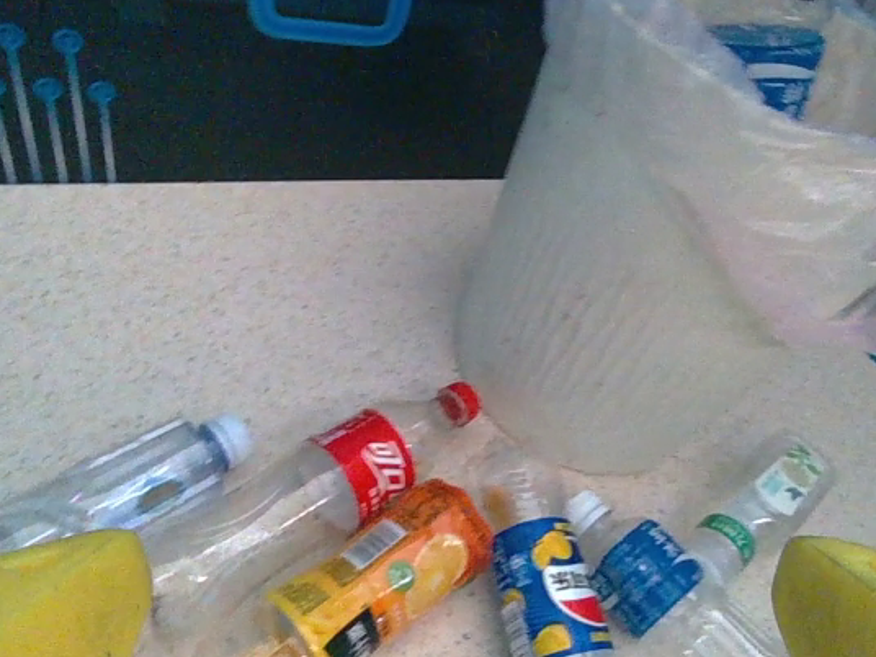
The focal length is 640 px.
gripper tip distance to the blue label at 644,574 (mm) = 329
